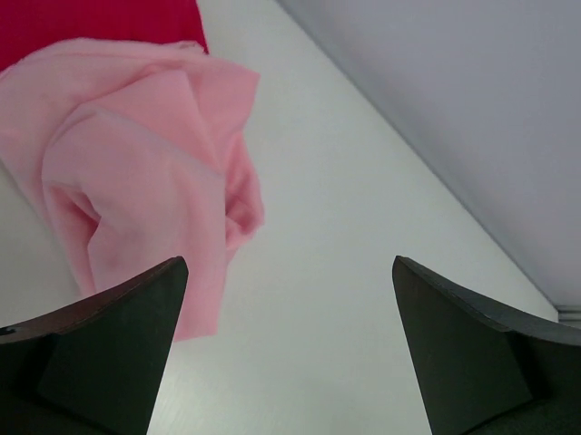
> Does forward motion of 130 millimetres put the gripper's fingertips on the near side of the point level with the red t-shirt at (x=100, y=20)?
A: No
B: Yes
B
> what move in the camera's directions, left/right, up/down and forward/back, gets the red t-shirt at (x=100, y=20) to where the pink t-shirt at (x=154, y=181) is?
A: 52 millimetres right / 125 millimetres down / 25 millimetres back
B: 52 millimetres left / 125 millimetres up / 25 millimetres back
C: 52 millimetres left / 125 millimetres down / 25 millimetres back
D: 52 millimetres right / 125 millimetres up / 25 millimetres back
A
